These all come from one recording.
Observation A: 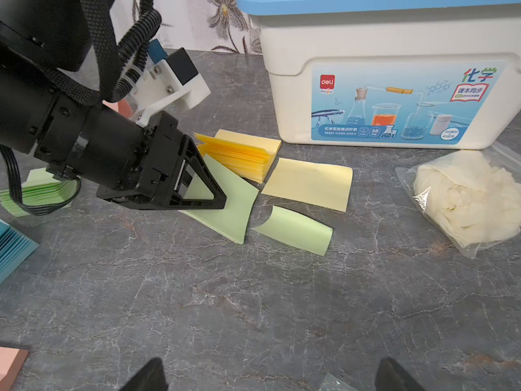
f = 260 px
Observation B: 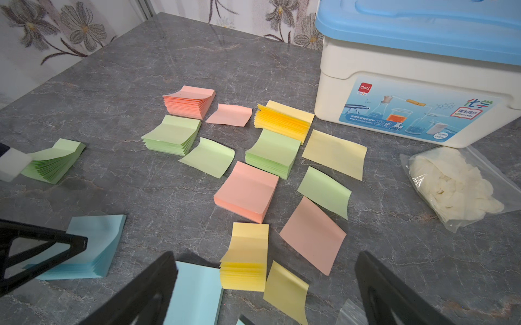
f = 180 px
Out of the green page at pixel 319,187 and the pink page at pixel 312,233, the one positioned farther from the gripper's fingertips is the green page.
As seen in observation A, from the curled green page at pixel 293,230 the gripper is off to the left.
